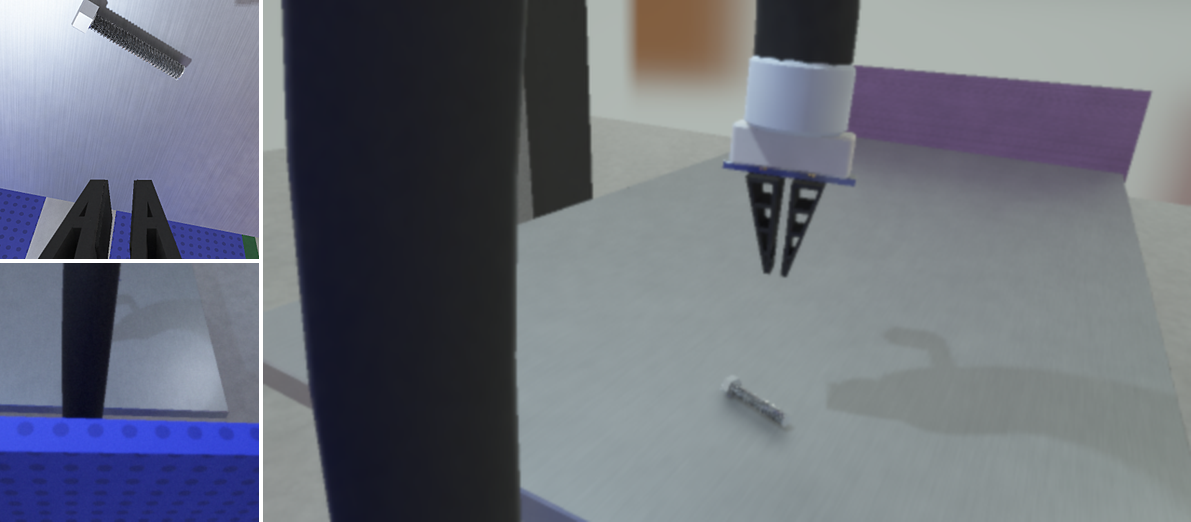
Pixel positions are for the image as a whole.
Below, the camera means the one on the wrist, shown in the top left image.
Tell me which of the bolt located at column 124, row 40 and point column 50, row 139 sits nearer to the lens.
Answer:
The bolt located at column 124, row 40 is closer.
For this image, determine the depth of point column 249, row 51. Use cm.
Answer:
Estimated at 20.3 cm.
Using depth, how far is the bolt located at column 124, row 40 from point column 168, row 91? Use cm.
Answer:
It's about 4.9 cm.
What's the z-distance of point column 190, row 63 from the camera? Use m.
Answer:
Roughly 0.212 m.
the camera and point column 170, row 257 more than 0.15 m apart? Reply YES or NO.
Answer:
NO
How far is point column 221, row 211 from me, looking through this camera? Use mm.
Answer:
302 mm from the camera.
